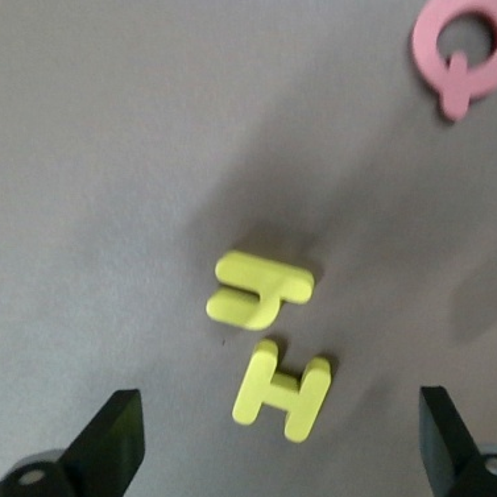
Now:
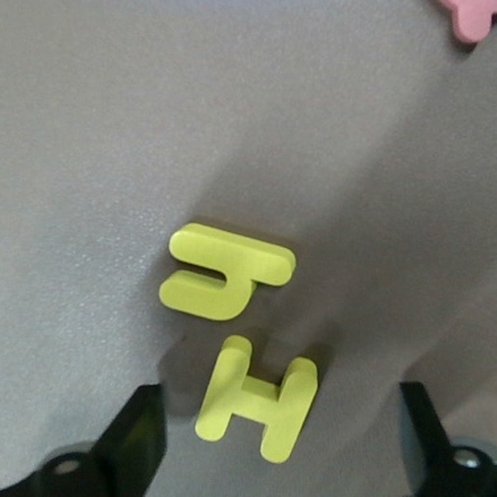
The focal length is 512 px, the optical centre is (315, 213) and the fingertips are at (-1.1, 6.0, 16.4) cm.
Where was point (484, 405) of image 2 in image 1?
[464, 397]
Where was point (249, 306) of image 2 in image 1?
[277, 317]
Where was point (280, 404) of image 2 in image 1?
[300, 395]
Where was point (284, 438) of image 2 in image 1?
[303, 422]
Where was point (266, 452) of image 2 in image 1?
[289, 433]
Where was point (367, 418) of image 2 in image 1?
[371, 406]
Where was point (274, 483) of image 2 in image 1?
[294, 458]
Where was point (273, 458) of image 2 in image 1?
[294, 438]
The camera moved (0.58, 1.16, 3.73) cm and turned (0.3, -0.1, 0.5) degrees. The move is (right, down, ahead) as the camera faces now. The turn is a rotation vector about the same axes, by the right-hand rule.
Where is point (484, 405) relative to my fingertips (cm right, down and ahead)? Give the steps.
Same point in image 1: (464, 397)
Lens distortion: small
Corrected for the turn = (464, 397) rotated by (-0.3, 0.1, -0.5) degrees = (467, 399)
Disparity in x = 467 − 484 = -17 px
Pixels from centre = 467 − 315 = 152 px
Depth = (focal length × move right − pixels from centre × move ahead) / disparity = (512 × 0.58 − 152 × 3.73) / (-17) = (296.96 − 566.96) / (-17) = -270 / (-17) = 15.9 cm
Right of the camera = (x − centre x) × depth / focal length = (484 − 315) × 15.9 / 512 = 5.2 cm
Down from the camera = (y − centre y) × depth / focal length = (405 − 213) × 15.9 / 512 = 6.0 cm
Offset = (right, down, depth) − fingertips = (5.2, 6.0, 15.9) − (-1.1, 6.0, 16.4) = (6.3, 0.0, -0.5) cm
If I closed now, would that point be between the fingertips? no
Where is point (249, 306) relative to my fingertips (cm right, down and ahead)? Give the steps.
Same point in image 1: (277, 317)
Lens distortion: small
Corrected for the turn = (277, 317) rotated by (-0.3, 0.1, -0.5) degrees = (279, 320)
Disparity in x = 279 − 249 = 30 px
Pixels from centre = 279 − 315 = -36 px
Depth = (focal length × move right − pixels from centre × move ahead) / disparity = (512 × 0.58 − (-36) × 3.73) / 30 = (296.96 − (-134.28)) / 30 = 431.24 / 30 = 14.4 cm
Right of the camera = (x − centre x) × depth / focal length = (249 − 315) × 14.4 / 512 = -1.9 cm
Down from the camera = (y − centre y) × depth / focal length = (306 − 213) × 14.4 / 512 = 2.6 cm
Offset = (right, down, depth) − fingertips = (-1.9, 2.6, 14.4) − (-1.1, 6.0, 16.4) = (-0.8, -3.4, -2.0) cm
If I closed now, would that point be between the fingertips? no
